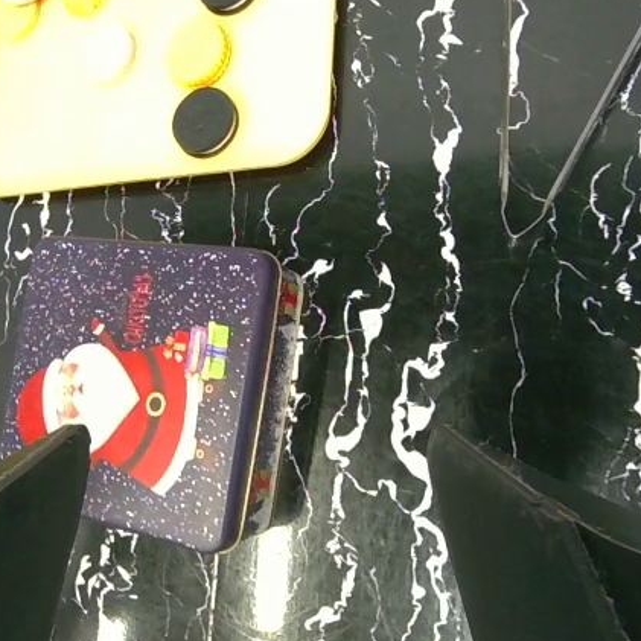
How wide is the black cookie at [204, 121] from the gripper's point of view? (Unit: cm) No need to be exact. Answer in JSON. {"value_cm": 4}
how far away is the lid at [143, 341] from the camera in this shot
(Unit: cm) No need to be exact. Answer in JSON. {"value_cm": 34}
